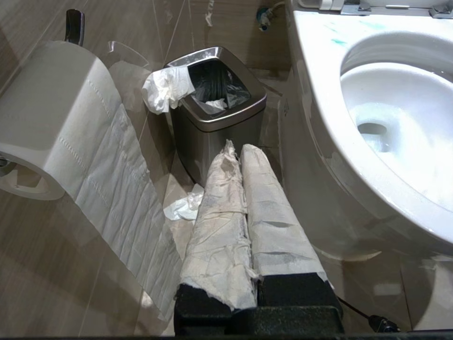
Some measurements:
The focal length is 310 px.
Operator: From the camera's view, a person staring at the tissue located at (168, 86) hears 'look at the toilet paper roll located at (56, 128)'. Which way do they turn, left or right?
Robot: left
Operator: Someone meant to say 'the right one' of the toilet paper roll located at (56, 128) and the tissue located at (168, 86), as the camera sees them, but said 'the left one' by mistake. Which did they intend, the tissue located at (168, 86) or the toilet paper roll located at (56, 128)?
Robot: the tissue
